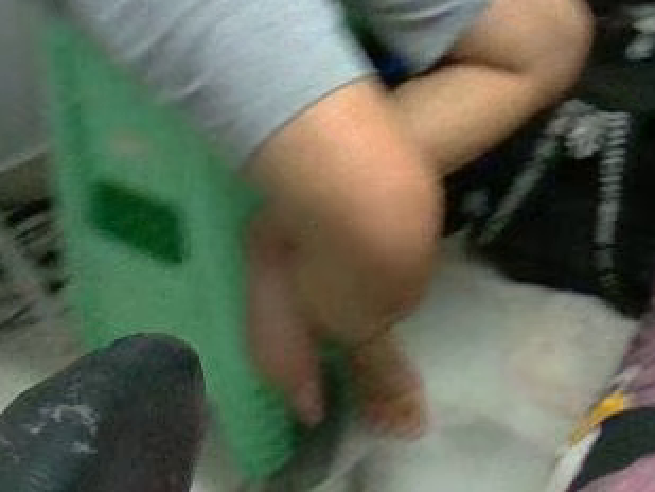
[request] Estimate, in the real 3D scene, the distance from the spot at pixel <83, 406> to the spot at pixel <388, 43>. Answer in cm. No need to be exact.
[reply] Roughly 91 cm in a straight line.
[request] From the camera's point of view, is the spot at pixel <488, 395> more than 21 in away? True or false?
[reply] true
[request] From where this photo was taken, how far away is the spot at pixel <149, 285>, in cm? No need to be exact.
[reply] It's 102 cm away.
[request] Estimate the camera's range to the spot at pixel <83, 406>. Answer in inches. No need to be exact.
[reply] The depth is 3 in.
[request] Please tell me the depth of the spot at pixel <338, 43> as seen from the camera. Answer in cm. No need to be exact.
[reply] 73 cm, roughly.
